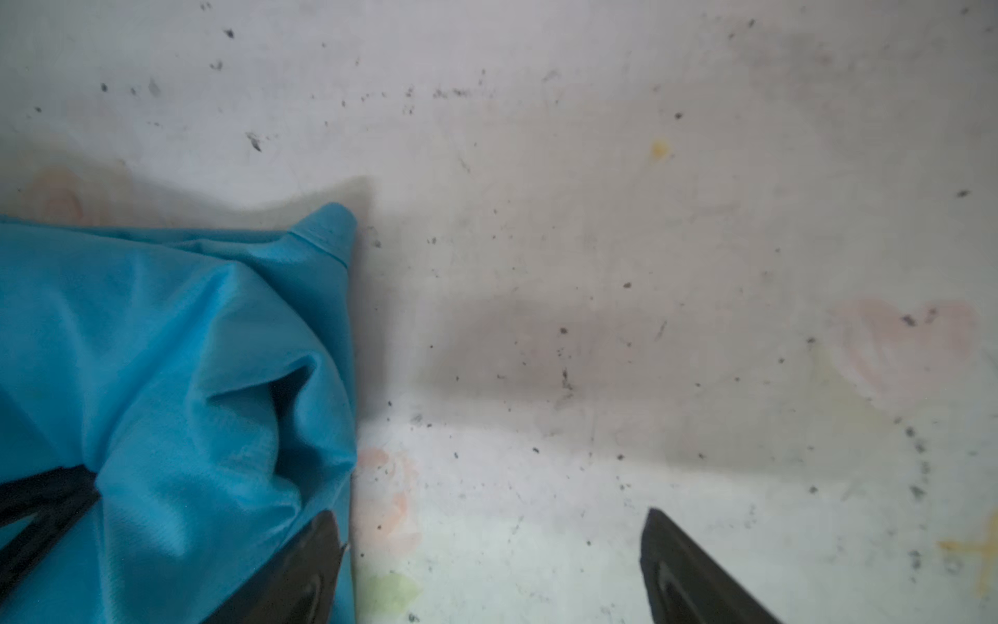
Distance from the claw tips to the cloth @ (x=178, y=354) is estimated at 101 mm.
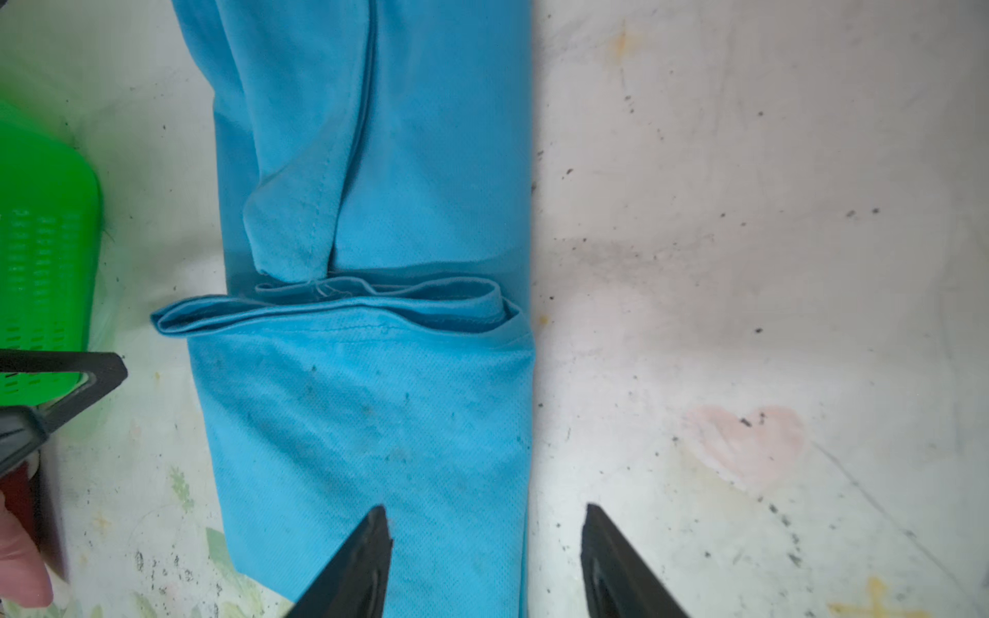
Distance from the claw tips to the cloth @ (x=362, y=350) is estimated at 104 mm.
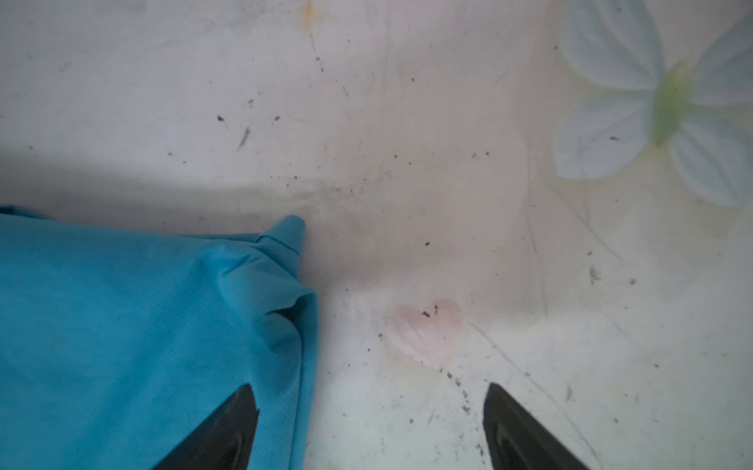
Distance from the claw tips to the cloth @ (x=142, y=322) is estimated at 93 mm.
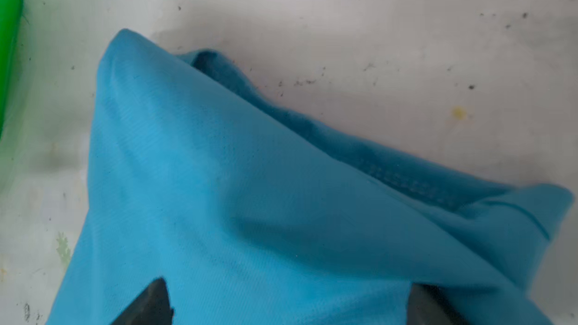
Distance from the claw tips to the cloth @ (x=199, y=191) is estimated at 46 mm.
